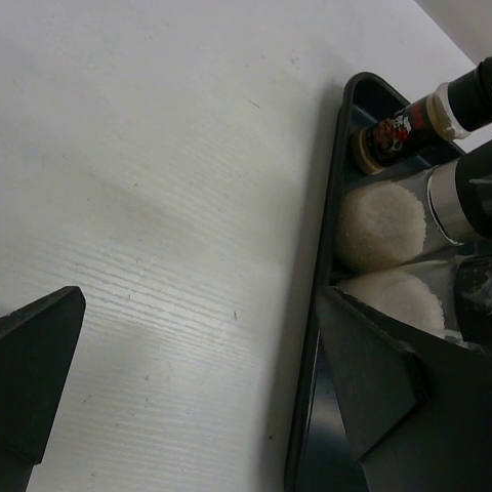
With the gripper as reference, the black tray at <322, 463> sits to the right.
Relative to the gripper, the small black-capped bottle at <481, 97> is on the right.
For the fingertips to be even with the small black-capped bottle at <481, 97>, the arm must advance six inches.
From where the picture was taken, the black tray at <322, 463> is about ten inches away.
